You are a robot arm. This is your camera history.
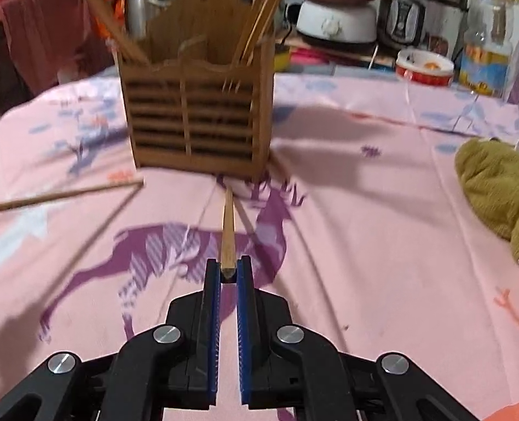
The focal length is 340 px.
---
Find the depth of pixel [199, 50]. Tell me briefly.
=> Approximately 29.4 centimeters.
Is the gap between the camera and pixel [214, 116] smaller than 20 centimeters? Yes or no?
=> no
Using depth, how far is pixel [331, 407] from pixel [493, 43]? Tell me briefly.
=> About 72.7 centimeters apart.
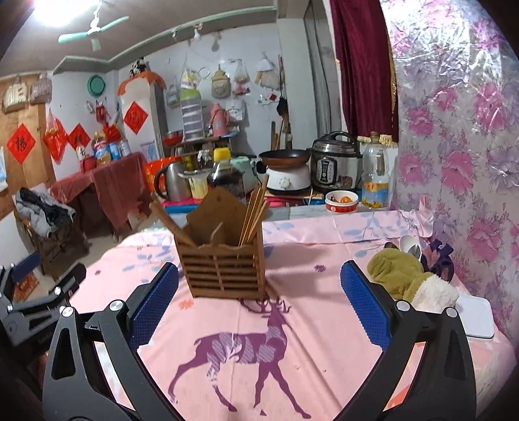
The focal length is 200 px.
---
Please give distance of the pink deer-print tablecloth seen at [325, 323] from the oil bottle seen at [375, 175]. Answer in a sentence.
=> It's about 55.5 centimeters.
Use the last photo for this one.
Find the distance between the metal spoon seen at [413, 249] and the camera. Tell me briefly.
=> Roughly 35.9 centimeters from the viewpoint.
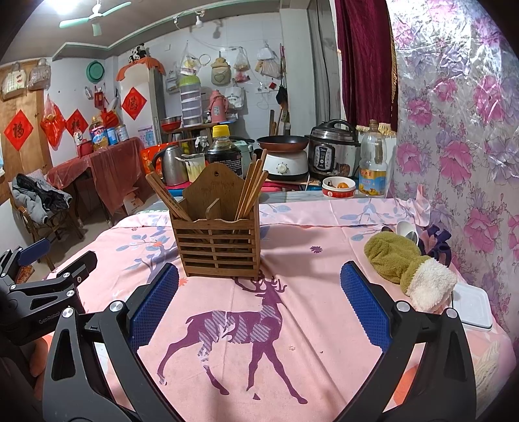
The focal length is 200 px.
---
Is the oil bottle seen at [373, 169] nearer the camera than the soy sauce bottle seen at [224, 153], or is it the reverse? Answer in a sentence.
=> That's the soy sauce bottle.
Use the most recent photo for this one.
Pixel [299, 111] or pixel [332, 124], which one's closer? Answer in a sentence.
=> The closer one is pixel [332, 124].
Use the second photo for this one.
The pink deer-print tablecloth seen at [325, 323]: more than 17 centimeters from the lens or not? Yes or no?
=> yes
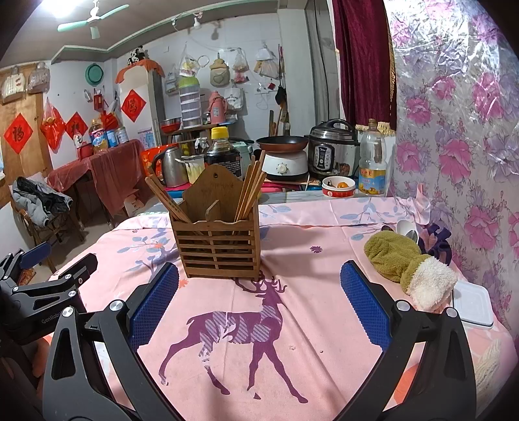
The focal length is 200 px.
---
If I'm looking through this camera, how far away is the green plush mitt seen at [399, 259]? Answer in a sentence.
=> It's roughly 25.9 centimeters from the lens.
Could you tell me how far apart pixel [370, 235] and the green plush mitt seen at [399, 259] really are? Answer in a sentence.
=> The distance is about 16.7 centimeters.
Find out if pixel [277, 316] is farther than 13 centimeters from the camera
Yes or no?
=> yes
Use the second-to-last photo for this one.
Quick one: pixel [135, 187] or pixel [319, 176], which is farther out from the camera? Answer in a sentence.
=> Pixel [135, 187] lies farther out.
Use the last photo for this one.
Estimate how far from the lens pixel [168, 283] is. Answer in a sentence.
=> It's roughly 9.3 centimeters from the lens.
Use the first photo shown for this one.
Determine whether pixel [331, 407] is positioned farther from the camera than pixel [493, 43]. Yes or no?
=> no
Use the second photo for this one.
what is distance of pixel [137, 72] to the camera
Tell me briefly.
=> About 174.0 centimeters from the camera.
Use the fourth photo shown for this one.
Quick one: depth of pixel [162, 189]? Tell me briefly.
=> Approximately 27.8 centimeters.
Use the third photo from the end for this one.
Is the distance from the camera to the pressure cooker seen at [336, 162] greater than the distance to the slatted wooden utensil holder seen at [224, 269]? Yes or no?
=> yes
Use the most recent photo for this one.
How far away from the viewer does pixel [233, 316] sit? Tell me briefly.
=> Close to 26.0 centimeters.
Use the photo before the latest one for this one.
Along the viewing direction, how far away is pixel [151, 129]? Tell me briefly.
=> Looks like 205.5 centimeters.
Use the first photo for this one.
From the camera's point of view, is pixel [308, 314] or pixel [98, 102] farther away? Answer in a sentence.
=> Pixel [98, 102] lies farther out.
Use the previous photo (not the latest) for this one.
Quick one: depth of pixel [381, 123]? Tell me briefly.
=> 55.0 centimeters.
